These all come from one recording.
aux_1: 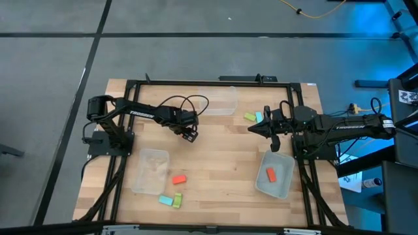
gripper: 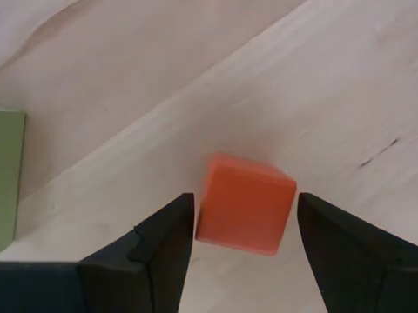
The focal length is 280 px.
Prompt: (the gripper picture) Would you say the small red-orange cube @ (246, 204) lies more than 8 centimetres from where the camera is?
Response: yep

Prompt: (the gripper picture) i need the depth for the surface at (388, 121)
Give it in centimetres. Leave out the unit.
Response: 13.7

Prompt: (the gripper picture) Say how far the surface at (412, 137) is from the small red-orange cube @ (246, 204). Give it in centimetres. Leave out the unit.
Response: 9.9

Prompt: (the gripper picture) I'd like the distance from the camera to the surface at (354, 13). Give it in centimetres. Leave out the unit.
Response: 12.8

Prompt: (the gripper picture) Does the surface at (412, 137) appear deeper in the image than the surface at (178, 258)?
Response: yep

